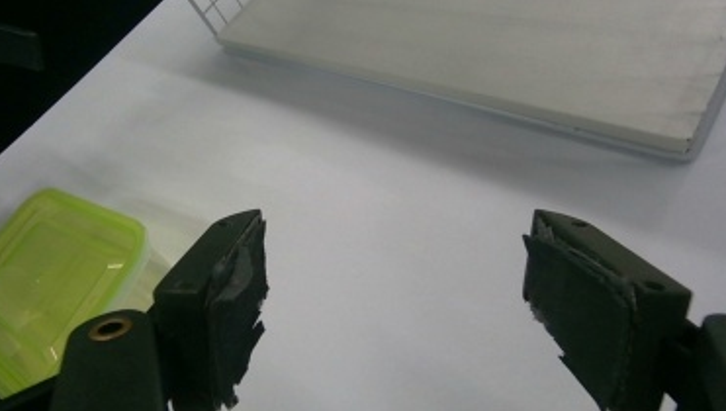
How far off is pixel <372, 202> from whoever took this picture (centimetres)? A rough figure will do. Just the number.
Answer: 26
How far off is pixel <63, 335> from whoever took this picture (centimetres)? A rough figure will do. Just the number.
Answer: 23
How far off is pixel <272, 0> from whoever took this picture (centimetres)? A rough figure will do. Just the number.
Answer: 41
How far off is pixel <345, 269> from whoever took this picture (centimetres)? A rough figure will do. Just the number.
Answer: 24
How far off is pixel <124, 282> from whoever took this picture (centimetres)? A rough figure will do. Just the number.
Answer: 24
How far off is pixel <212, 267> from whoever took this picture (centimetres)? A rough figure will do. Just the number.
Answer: 8
